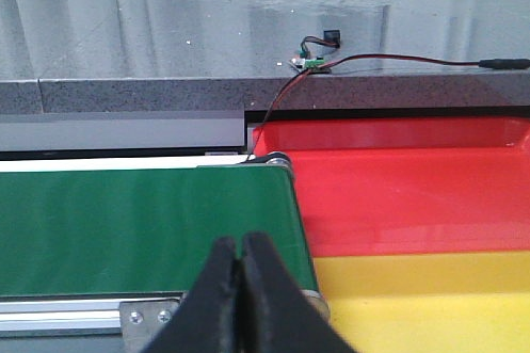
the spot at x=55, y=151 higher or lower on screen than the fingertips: higher
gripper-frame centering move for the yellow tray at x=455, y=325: 5.7 inches to the right, then 7.0 inches down
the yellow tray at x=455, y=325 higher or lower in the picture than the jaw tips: lower
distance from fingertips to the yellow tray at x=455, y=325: 11.8 inches
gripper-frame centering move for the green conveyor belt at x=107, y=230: 3.5 inches to the left, then 4.4 inches down
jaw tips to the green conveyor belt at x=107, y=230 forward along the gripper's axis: 8.1 inches
